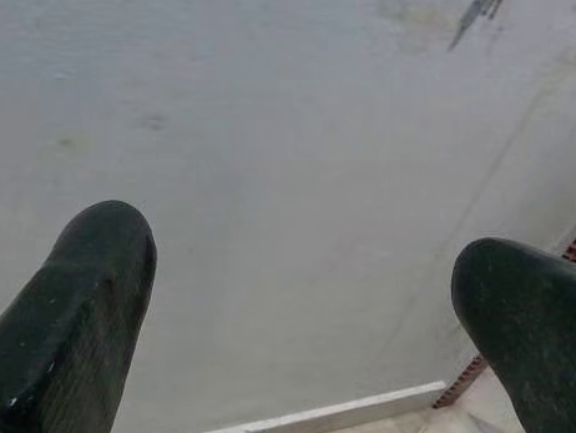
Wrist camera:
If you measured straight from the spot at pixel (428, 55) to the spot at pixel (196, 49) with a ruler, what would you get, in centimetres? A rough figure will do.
24 centimetres.
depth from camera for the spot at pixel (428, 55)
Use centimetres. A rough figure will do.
50 centimetres.
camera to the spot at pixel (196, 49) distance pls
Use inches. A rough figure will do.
16 inches.
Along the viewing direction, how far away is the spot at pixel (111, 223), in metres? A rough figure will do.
0.09 metres.
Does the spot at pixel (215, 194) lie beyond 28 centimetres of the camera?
Yes.
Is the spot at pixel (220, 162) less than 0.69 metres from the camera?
Yes.
